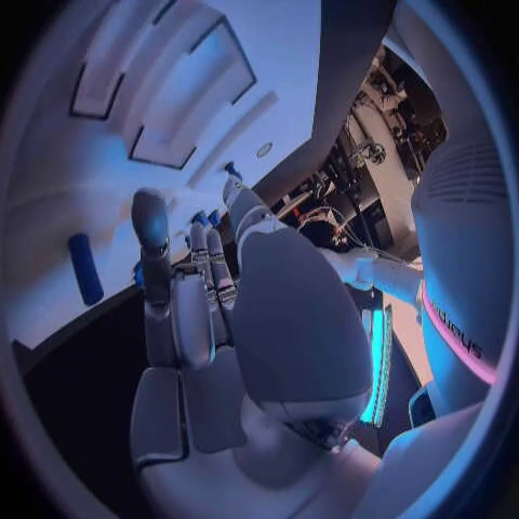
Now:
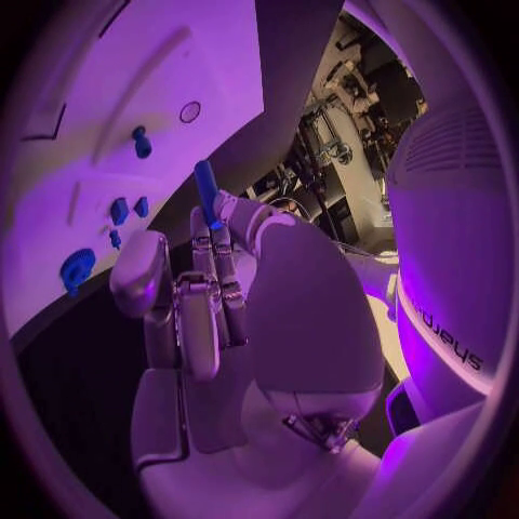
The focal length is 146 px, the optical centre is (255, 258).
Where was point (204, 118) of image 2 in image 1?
[272, 152]
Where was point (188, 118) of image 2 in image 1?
[262, 154]
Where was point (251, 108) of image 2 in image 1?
[303, 139]
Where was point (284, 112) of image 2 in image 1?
[326, 135]
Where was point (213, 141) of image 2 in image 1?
[272, 165]
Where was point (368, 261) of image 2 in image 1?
[399, 267]
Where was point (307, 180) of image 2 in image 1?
[343, 187]
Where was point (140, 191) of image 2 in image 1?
[215, 206]
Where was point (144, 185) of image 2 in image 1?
[219, 201]
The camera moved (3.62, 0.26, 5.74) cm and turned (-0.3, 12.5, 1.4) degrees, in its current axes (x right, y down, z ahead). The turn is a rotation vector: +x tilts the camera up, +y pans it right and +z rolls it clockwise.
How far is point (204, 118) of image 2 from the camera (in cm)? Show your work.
In image 1: (272, 152)
Lens distortion: too large to triangulate
Estimated depth ≈ 12.8 cm
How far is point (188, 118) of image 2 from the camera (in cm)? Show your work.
In image 1: (262, 154)
Lens distortion: too large to triangulate
Estimated depth ≈ 11.1 cm
